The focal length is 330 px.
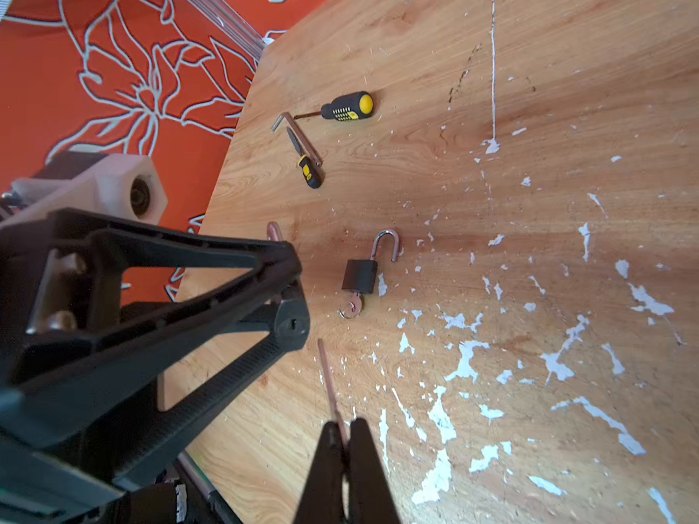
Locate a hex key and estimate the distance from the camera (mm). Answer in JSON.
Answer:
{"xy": [290, 120], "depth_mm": 519}

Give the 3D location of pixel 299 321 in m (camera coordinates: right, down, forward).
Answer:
(-0.019, 0.021, 0.126)

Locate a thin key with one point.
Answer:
(328, 378)

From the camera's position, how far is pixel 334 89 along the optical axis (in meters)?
0.464

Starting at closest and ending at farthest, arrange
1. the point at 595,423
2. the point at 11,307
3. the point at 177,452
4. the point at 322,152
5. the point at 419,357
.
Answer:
the point at 11,307 → the point at 177,452 → the point at 595,423 → the point at 419,357 → the point at 322,152

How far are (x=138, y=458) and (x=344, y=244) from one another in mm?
259

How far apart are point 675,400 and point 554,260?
83 mm

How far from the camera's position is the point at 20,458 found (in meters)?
0.079

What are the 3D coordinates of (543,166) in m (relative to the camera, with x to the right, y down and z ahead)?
(0.137, -0.064, 0.233)

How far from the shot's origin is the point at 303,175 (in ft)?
1.385

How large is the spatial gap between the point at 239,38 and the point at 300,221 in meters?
0.566

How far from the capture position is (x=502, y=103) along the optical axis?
0.270 m

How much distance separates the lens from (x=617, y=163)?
0.202m

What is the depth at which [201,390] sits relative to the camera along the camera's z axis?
0.125m

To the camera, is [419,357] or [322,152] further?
[322,152]

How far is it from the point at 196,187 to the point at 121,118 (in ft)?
0.556

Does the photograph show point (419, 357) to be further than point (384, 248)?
No

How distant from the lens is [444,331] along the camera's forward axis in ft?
0.806

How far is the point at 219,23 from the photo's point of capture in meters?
0.704
